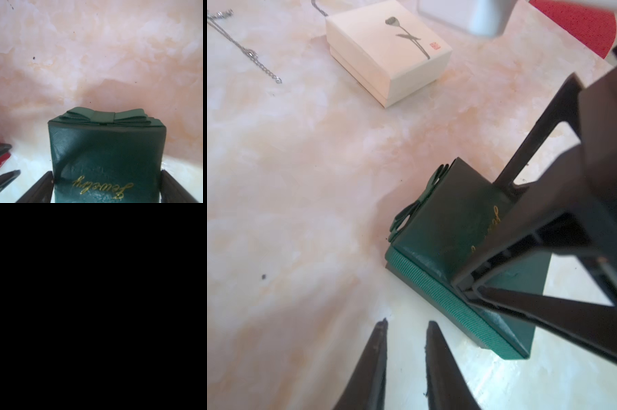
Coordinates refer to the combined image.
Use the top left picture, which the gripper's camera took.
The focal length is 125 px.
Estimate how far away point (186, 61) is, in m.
0.11
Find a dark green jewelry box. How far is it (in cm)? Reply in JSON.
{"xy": [105, 150], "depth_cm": 8.1}
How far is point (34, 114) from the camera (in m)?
0.15
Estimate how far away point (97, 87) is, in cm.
12.7
